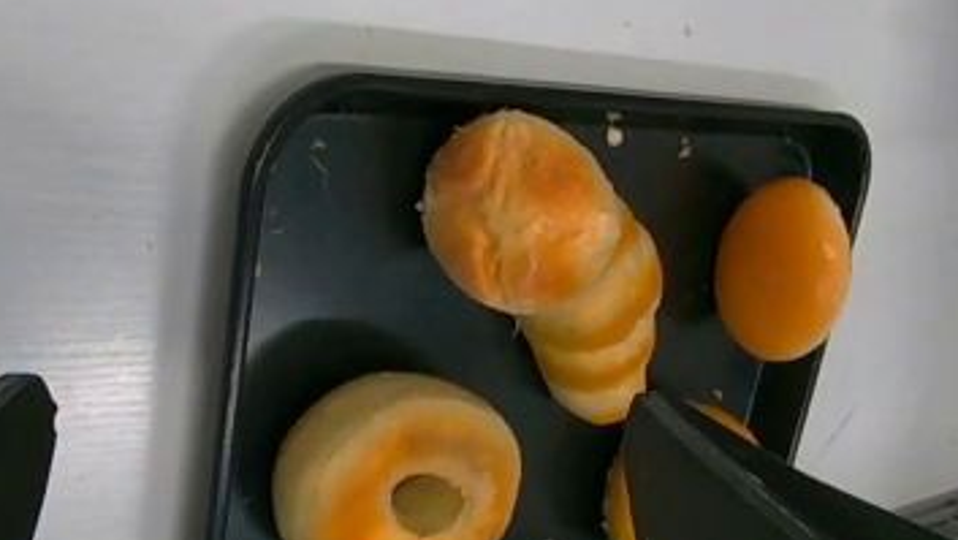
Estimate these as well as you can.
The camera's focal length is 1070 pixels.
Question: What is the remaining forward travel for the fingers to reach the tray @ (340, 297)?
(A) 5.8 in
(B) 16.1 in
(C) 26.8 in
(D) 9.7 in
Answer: (A) 5.8 in

